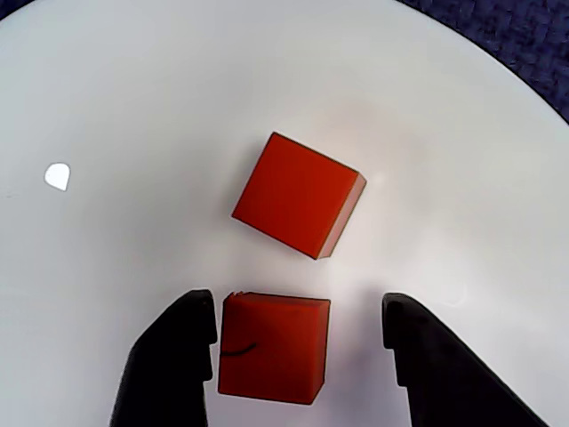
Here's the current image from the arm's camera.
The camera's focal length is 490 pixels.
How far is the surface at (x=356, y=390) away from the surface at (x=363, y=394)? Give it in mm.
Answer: roughly 2 millimeters
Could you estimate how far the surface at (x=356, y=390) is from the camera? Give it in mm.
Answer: roughly 110 millimeters
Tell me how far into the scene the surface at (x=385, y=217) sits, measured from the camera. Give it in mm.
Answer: roughly 114 millimeters
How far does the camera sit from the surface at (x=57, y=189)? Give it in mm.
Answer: roughly 121 millimeters
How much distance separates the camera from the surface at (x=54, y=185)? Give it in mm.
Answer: roughly 121 millimeters
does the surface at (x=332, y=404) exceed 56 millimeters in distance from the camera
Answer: yes
